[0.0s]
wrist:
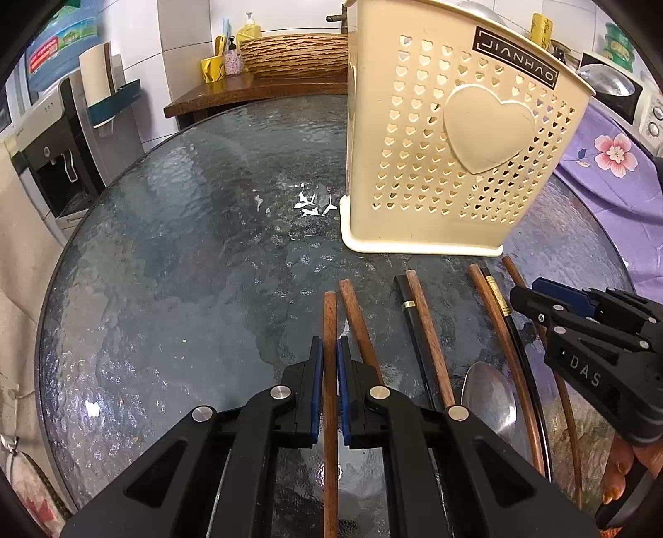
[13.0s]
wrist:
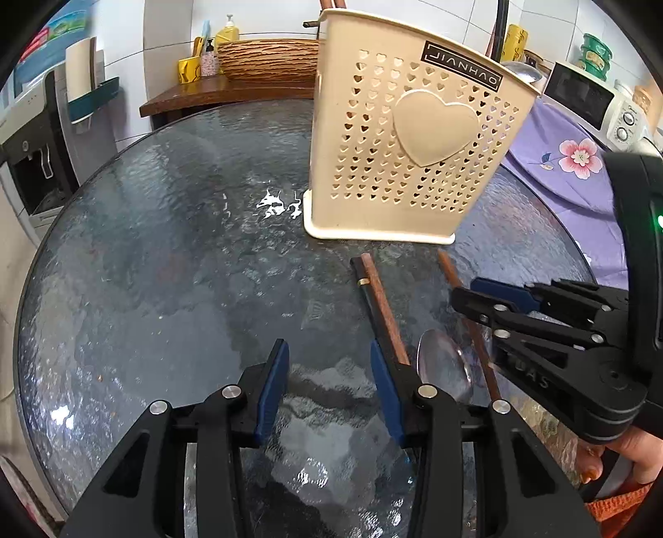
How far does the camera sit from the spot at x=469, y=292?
around 14.9 cm
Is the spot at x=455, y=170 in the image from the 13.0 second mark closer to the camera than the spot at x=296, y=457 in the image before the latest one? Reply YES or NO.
NO
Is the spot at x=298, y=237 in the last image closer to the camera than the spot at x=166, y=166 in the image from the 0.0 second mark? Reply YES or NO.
YES
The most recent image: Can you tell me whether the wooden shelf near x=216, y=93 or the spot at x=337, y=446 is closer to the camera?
the spot at x=337, y=446
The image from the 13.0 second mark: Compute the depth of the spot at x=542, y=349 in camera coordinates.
around 7.8 cm
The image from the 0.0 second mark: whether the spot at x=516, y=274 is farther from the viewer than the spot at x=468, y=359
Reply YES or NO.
YES
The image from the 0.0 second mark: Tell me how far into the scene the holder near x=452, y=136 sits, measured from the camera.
around 9.8 cm
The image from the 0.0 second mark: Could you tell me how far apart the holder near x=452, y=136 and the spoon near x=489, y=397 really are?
around 14.0 cm
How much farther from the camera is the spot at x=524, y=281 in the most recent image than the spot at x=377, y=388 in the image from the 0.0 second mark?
12.5 cm
